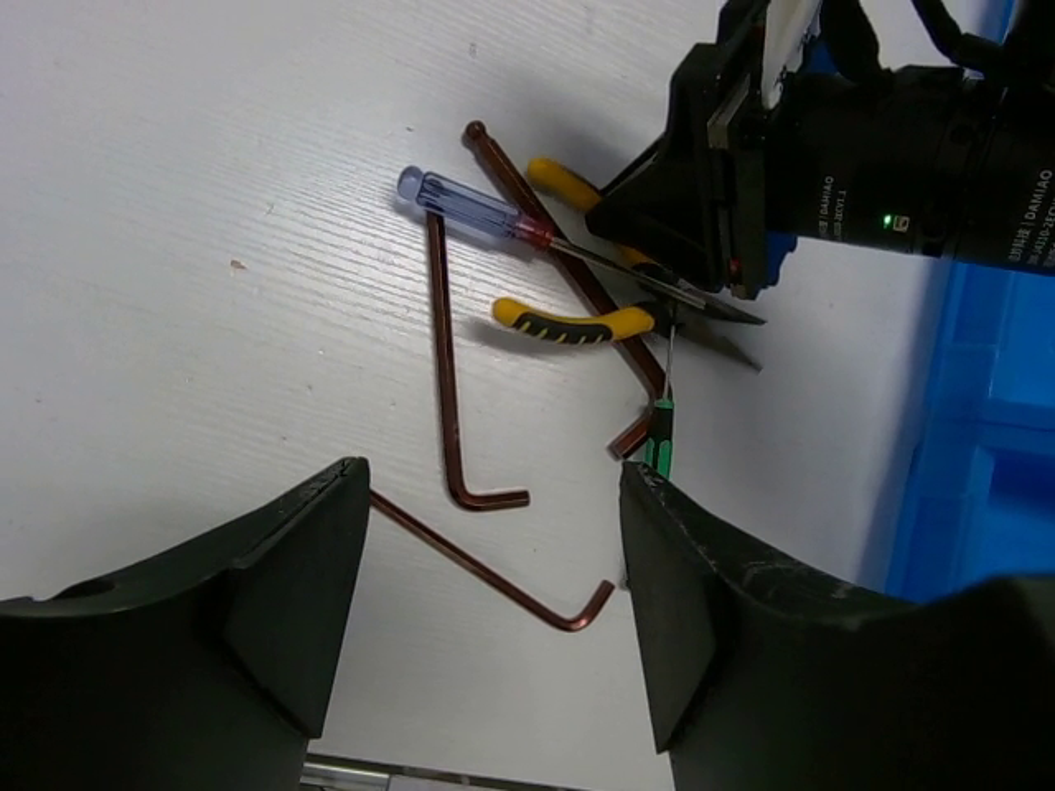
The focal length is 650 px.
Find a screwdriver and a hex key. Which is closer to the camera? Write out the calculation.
Screwdriver: at (440, 196), depth ~ 29.3 cm
Hex key: at (569, 625), depth ~ 33.0 cm
Depths: 29.3 < 33.0
Closer: screwdriver
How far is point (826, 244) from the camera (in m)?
0.370
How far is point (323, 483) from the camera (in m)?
0.124
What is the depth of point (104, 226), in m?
0.273
